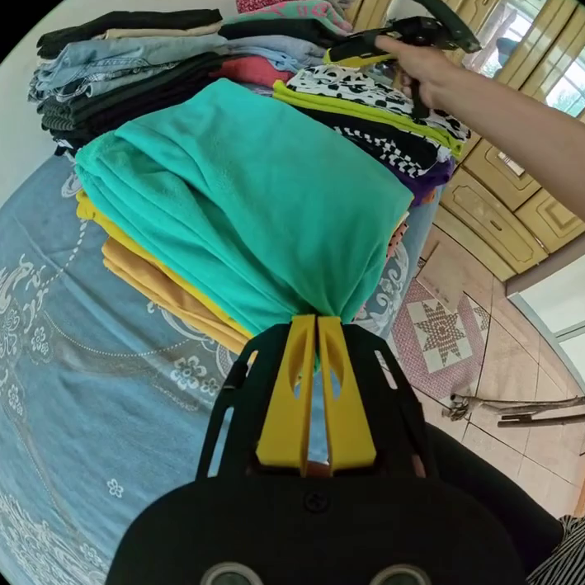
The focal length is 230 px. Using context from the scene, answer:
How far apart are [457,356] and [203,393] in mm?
1935

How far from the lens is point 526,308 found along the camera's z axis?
1783mm

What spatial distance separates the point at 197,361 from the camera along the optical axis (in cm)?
44.7

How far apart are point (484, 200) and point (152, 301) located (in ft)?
8.262

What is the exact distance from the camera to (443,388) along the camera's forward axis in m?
1.436

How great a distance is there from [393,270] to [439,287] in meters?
1.513

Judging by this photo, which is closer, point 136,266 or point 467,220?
point 136,266

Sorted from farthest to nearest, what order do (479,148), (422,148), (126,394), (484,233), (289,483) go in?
1. (484,233)
2. (479,148)
3. (422,148)
4. (126,394)
5. (289,483)

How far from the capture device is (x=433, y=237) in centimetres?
196.4

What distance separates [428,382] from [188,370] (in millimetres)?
1664

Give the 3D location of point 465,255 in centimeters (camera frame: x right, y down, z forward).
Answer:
(178.4, -45.2, 199.7)

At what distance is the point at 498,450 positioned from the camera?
4.088 ft

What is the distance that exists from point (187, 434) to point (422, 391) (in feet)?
5.138

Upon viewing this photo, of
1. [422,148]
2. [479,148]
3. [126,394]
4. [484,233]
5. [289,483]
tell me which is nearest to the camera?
[289,483]

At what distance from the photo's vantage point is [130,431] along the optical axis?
0.367 m

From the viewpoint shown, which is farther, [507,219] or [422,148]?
[507,219]

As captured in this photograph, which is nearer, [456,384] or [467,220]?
[456,384]

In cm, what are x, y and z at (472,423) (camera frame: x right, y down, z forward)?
(149.7, 105.5, 134.4)

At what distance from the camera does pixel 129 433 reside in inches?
14.35

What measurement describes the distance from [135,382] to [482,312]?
2554mm

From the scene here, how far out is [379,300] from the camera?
0.571 metres

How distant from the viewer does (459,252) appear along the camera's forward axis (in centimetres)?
199.1

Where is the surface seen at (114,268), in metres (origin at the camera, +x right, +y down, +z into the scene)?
(-0.432, -0.072, 0.476)
